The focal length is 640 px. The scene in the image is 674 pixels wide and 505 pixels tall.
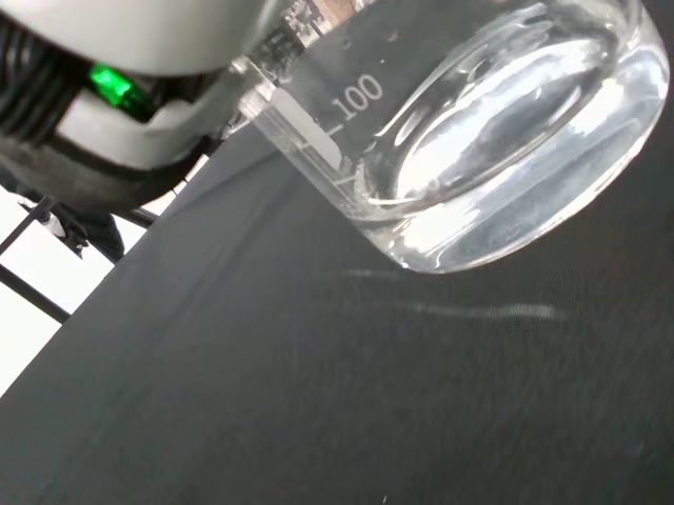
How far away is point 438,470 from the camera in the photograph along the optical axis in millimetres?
164

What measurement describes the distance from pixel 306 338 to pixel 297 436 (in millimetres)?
53

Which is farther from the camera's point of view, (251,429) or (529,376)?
(251,429)

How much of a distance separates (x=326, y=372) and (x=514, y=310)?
0.074m

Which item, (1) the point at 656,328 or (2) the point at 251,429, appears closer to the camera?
(1) the point at 656,328

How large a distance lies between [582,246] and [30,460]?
1.052ft

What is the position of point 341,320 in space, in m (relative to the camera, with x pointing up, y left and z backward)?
(-0.026, -0.001, -0.252)

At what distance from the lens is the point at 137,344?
39.4 centimetres

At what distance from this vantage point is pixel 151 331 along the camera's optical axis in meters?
0.395

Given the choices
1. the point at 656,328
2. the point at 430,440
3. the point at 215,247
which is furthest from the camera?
the point at 215,247

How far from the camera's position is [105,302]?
529 mm

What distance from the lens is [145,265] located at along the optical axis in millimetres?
536

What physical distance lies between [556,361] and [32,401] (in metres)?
0.396

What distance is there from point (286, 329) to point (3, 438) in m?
0.262

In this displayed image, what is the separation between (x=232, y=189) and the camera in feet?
1.775

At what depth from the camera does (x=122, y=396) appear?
0.344m

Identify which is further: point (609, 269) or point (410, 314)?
point (410, 314)

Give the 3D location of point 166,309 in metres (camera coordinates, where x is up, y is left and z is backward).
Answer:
(-0.036, 0.110, -0.409)

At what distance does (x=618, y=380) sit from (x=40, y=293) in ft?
3.153

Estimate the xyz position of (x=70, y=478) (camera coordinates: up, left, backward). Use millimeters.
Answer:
(-107, 128, -308)

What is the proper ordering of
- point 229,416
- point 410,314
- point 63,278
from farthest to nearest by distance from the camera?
point 63,278, point 229,416, point 410,314

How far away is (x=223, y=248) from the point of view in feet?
1.400

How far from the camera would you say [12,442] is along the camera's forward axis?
0.408 m
